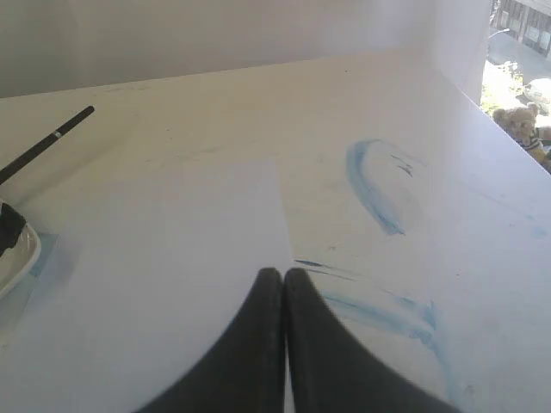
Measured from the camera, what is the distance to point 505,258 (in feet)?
1.085

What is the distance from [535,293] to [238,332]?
0.960 ft

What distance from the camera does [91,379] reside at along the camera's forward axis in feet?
0.920

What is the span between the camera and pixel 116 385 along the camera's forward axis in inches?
10.82

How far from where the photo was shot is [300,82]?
2.126 ft

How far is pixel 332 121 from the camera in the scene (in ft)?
1.745

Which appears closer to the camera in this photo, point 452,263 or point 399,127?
point 452,263

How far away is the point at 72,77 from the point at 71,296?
0.568 metres

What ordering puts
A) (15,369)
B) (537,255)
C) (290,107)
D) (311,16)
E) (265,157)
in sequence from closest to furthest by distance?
1. (15,369)
2. (537,255)
3. (265,157)
4. (290,107)
5. (311,16)

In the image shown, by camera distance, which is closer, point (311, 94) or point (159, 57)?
point (311, 94)

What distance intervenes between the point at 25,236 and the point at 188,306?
0.581ft

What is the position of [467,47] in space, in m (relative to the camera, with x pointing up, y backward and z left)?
(0.254, -0.775, -0.350)

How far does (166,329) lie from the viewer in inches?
12.02

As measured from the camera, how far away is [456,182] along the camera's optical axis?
0.412 meters

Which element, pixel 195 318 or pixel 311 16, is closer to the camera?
pixel 195 318

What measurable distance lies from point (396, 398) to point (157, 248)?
0.337 metres

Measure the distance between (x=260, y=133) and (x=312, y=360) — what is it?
46.2 centimetres

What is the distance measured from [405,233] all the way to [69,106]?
1.781ft

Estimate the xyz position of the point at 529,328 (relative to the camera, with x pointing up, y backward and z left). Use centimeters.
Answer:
(-9.2, -28.1, -16.7)

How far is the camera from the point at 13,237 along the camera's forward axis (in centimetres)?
38.2

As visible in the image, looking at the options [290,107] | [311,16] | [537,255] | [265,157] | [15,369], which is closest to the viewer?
[15,369]

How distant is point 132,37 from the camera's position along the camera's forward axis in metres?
0.745

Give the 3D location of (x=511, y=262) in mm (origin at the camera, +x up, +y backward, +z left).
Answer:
(-57, -326, -181)
